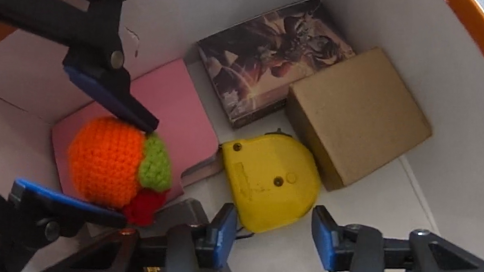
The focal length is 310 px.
Question: If a vertical line swept across the image from left to right, which would it hit last: the yellow tape measure or the fruit at <111, 163>?
Answer: The yellow tape measure

Question: If some code reports x(the fruit at <111, 163>) < x(the yellow tape measure) for this photo, which way across the image, right or left, does its x-axis run?
Answer: Right

